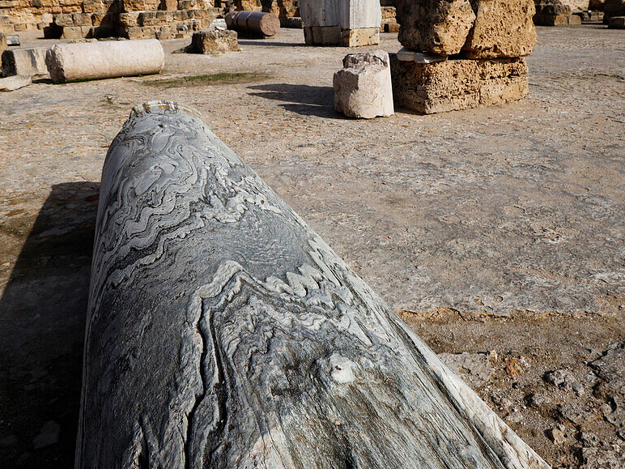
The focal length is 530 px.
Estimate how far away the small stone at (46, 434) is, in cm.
162.3
